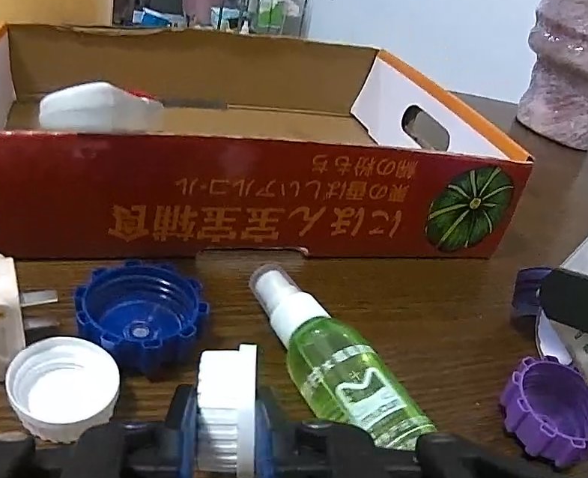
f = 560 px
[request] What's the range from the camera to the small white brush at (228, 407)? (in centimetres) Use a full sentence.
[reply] The small white brush at (228, 407) is at a depth of 12.8 cm.
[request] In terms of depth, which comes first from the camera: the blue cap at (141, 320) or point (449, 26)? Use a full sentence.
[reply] When the blue cap at (141, 320) and point (449, 26) are compared by distance to the camera, the closer is the blue cap at (141, 320).
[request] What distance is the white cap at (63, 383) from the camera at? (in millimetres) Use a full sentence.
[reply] From the lens, the white cap at (63, 383) is about 181 mm away.
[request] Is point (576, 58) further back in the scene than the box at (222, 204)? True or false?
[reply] true
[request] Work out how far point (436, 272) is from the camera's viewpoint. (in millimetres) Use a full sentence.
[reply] From where the picture was taken, point (436, 272) is about 323 mm away.
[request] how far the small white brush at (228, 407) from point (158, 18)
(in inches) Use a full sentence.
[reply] From the small white brush at (228, 407) to point (158, 18) it is 115.1 in.
